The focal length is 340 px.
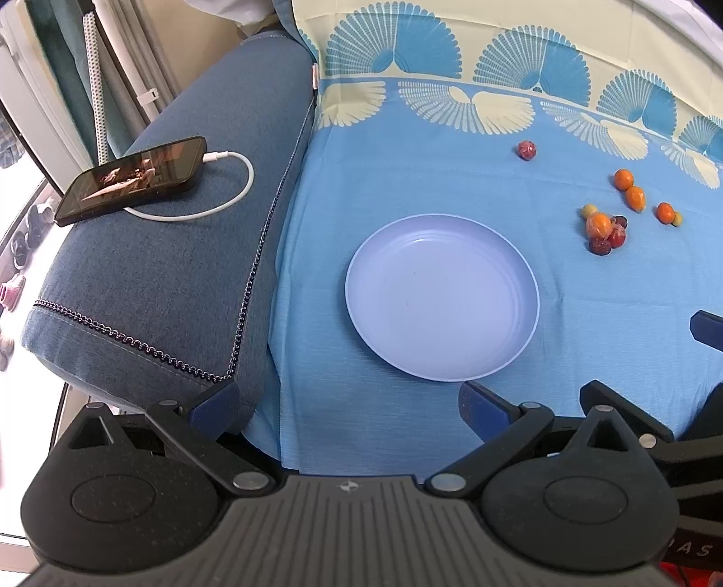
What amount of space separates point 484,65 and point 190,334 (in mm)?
662

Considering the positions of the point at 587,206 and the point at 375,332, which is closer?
the point at 375,332

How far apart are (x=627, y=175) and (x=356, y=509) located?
23.32 inches

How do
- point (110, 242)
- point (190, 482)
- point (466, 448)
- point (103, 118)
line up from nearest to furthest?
point (190, 482)
point (110, 242)
point (466, 448)
point (103, 118)

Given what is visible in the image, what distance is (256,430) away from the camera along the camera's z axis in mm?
274

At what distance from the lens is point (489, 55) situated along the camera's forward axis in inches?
18.61

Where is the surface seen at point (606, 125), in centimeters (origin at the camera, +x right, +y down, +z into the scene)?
(53.7, -37.3, 48.2)

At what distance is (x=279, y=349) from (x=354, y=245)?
0.15 metres

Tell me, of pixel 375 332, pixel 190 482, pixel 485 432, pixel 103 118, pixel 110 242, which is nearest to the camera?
pixel 190 482

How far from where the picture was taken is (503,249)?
338 mm

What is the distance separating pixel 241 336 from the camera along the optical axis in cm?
28.1

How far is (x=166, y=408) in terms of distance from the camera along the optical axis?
0.286 feet

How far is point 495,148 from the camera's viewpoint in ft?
1.52

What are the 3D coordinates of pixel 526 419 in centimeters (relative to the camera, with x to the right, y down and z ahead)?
(5.0, 3.4, 8.3)

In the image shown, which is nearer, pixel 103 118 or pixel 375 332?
pixel 375 332

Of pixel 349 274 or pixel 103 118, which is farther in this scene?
pixel 103 118

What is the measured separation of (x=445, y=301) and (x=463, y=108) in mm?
423

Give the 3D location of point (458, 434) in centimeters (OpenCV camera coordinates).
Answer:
(9.3, 11.5, 26.8)

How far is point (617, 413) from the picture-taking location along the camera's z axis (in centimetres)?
7.5

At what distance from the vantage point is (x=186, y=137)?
0.29 meters

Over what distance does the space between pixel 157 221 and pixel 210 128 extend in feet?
0.46

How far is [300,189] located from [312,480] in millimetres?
410

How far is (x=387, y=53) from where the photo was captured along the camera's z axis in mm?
500
